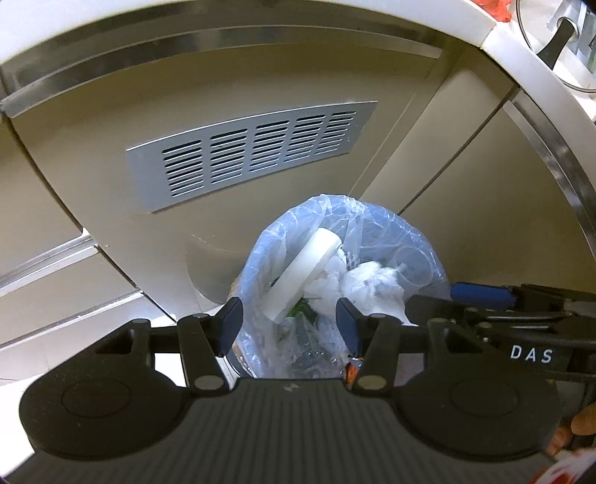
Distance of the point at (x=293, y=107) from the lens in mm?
206 millimeters.

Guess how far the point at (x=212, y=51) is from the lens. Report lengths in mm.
127 millimeters.

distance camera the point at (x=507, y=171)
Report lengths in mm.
229 millimeters.

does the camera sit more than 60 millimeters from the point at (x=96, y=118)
Yes.

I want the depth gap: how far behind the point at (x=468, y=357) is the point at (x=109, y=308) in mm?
303 millimeters.

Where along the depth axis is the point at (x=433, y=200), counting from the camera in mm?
346 millimeters.

